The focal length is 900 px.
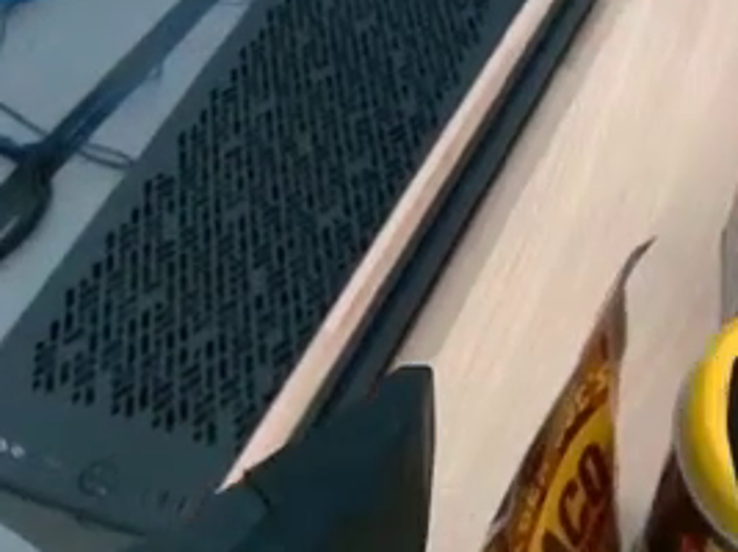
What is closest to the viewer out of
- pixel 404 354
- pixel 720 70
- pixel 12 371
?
pixel 720 70

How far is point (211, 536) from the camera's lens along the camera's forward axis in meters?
0.067

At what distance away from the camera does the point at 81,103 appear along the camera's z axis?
1692 millimetres

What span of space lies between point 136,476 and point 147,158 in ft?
0.910

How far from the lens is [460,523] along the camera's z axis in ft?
0.839

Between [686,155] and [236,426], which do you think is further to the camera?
[236,426]

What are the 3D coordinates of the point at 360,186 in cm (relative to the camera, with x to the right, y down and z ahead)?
(-0.4, -7.1, 71.6)

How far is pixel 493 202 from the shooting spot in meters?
0.499

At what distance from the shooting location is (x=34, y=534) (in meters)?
0.657

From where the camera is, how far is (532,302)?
29.3 cm

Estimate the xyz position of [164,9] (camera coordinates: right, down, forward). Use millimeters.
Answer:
(-394, -528, 1829)

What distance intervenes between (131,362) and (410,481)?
589 mm

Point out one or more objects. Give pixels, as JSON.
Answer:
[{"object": "orange packet", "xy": [556, 539]}]

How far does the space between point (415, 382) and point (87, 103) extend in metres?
1.700

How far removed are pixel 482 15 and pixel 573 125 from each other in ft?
1.703

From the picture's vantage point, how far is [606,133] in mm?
329

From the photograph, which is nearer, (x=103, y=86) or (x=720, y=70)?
(x=720, y=70)

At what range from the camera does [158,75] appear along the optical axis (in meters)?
1.716
